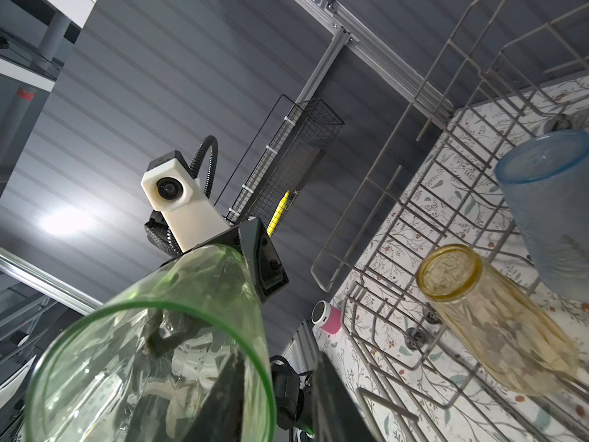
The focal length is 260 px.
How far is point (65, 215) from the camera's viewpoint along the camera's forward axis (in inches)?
26.76

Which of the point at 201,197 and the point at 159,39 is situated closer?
the point at 201,197

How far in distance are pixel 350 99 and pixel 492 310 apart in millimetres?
656

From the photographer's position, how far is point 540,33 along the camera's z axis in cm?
48.1

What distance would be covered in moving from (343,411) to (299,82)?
0.778 metres

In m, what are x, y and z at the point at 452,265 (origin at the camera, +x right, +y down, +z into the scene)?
(0.153, 0.040, 0.262)

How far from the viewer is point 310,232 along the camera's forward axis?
80.6cm

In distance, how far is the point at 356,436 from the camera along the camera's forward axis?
2.44 inches

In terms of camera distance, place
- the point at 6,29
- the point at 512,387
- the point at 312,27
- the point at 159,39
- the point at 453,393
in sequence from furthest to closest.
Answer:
the point at 6,29
the point at 312,27
the point at 159,39
the point at 453,393
the point at 512,387

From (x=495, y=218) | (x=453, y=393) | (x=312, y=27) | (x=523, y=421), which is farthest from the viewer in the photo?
(x=312, y=27)

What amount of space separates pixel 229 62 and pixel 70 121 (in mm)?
448

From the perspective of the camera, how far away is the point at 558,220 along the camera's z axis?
0.778 ft

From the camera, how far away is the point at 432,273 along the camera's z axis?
276mm

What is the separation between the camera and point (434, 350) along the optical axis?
0.425m

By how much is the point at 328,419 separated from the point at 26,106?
282.1 cm

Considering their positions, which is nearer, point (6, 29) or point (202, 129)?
point (202, 129)

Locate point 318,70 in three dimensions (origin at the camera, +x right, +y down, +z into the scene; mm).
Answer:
(63, -392, 712)

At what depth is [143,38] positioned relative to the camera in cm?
63.8

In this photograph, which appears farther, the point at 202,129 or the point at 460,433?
the point at 202,129

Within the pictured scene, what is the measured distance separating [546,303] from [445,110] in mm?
612

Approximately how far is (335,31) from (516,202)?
2.167 ft

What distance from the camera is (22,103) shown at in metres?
1.791

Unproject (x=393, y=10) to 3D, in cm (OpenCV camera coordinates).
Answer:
(22.6, -45.6, 60.4)
